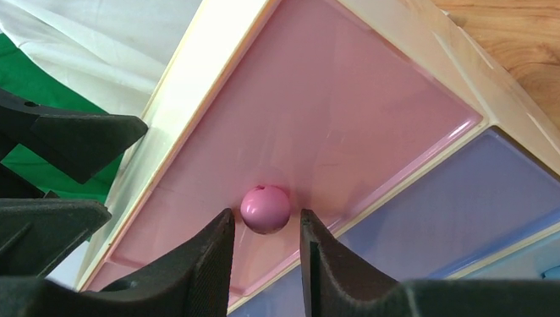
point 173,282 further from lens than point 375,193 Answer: No
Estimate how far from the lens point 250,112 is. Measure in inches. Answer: 4.7 inches
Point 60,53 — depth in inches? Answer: 12.6 inches
